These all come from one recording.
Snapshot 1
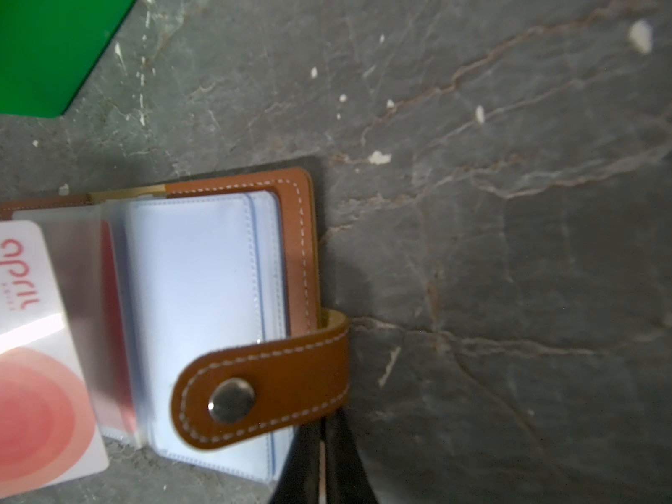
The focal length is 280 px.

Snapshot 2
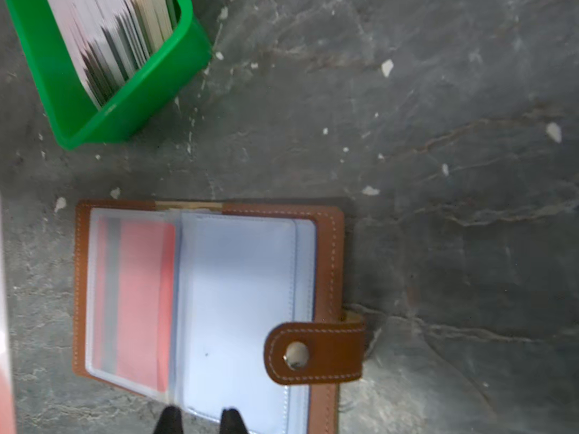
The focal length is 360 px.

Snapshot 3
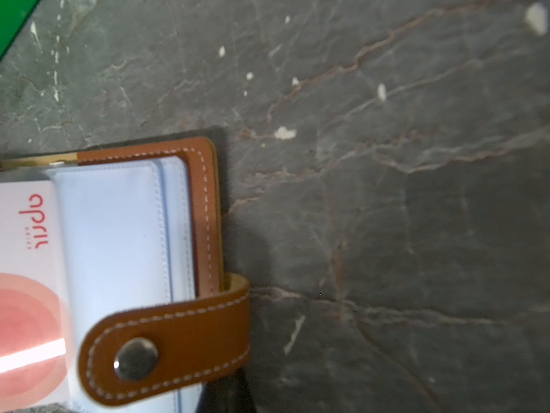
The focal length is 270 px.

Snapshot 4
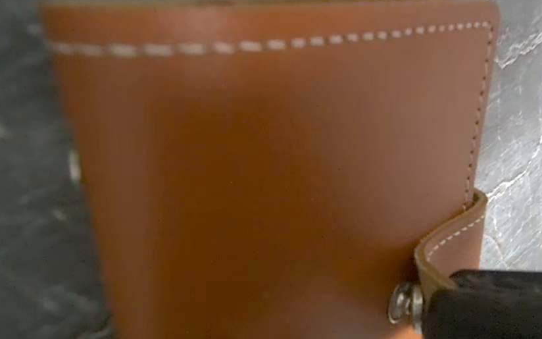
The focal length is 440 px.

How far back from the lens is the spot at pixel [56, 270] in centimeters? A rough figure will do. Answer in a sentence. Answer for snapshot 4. It's roughly 6 centimetres from the lens.
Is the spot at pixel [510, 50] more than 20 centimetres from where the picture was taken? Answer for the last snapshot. No
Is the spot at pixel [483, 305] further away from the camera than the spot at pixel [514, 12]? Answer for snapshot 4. No
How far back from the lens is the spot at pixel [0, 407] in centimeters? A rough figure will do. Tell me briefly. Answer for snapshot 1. Approximately 8 centimetres.
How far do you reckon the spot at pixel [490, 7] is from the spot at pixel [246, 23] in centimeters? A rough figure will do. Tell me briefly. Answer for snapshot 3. Somewhere around 6 centimetres.
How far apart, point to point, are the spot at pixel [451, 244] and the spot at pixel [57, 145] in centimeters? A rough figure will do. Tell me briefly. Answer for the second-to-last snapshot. Straight line: 14 centimetres.
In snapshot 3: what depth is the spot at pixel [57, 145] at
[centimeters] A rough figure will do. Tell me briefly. About 10 centimetres from the camera.
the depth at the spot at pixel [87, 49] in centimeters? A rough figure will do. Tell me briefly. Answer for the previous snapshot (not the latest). Around 9 centimetres.
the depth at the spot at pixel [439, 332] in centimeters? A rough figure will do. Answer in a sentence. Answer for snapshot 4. Its depth is about 7 centimetres.
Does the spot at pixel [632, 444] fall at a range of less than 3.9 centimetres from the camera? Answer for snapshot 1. No
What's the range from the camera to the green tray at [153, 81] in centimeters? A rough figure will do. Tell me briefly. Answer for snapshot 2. 16 centimetres.
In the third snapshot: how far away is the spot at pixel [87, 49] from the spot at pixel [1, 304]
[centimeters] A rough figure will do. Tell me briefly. roughly 10 centimetres
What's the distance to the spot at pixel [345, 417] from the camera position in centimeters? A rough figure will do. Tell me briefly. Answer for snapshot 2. 17 centimetres, roughly.
